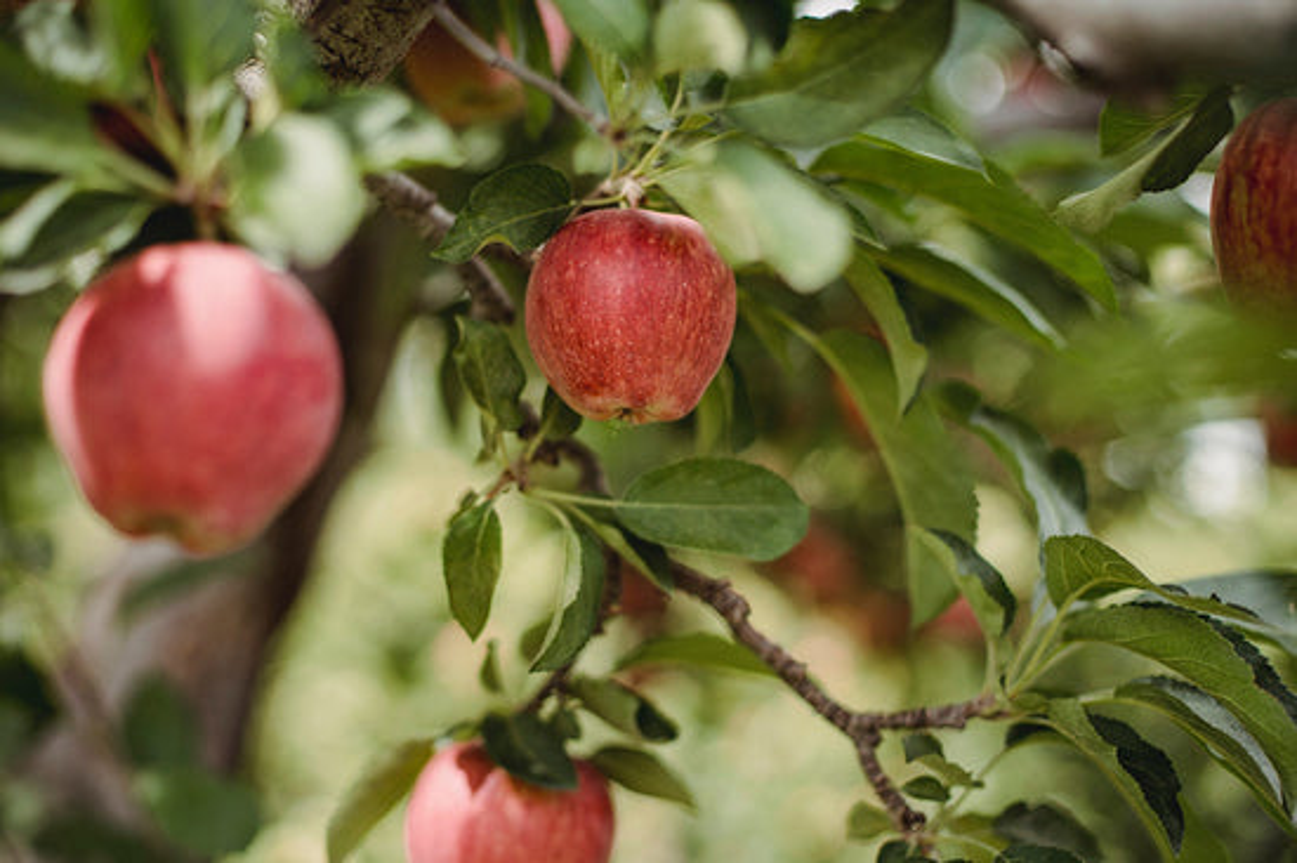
- Do you know how wide the ripe red apple near (194, 392) is?
- roughly 74 mm
- Check the length of the leaf near (972, 203).
- 89 mm end to end.
- How far is the green leaf near (909, 463) from where the picture was taken?
- Somewhere near 504 mm.
- Say the depth of the ripe red apple near (194, 392).
- Looks like 372 mm.
